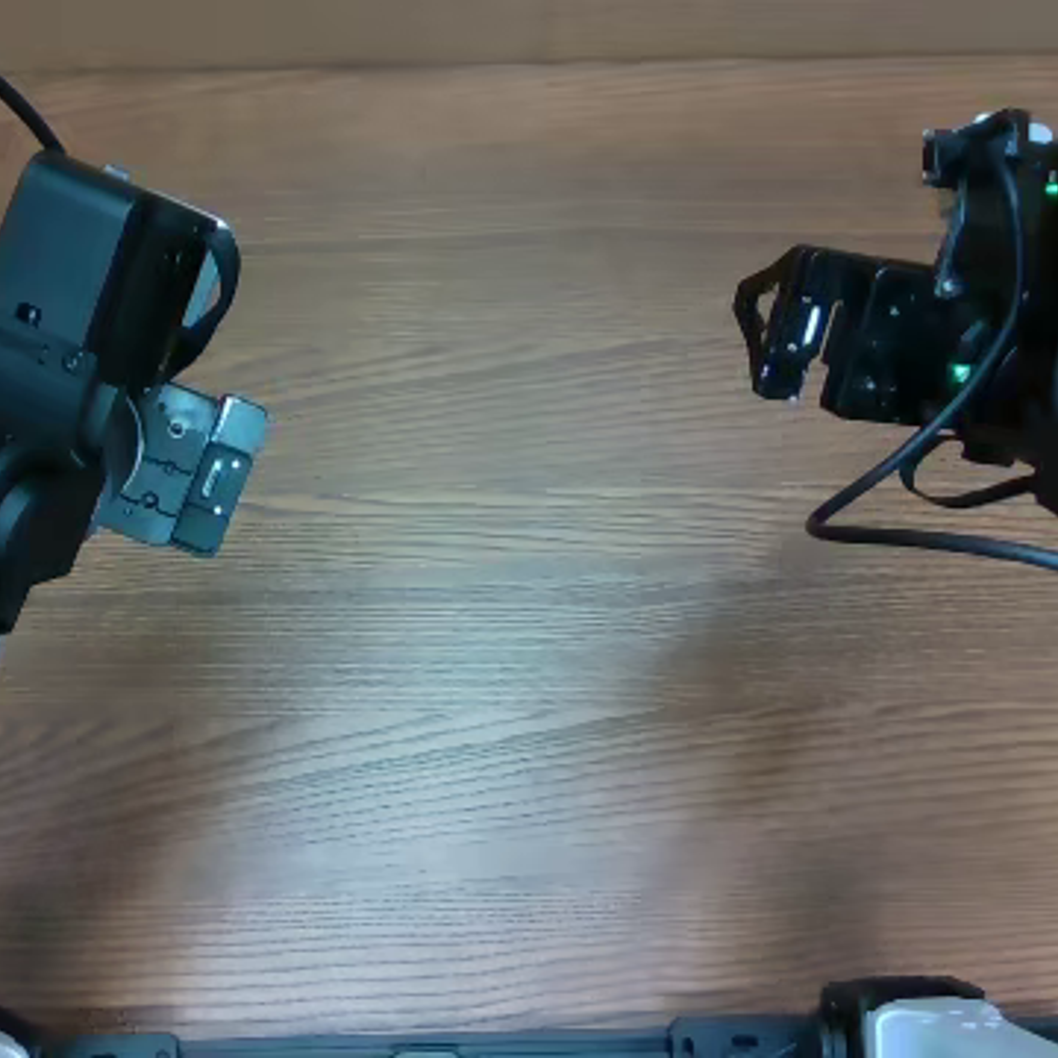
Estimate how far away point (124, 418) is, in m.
0.48
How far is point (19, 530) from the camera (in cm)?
35.8
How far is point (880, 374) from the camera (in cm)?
57.3
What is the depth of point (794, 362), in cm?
58.4
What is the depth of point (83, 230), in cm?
39.4
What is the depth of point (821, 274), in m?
0.57
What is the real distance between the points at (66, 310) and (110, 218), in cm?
3.0
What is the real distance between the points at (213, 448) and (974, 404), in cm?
30.7
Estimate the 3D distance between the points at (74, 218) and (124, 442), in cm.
9.5
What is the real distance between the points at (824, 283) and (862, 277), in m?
0.02
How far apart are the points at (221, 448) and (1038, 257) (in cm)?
31.7
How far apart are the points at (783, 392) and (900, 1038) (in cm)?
31.7
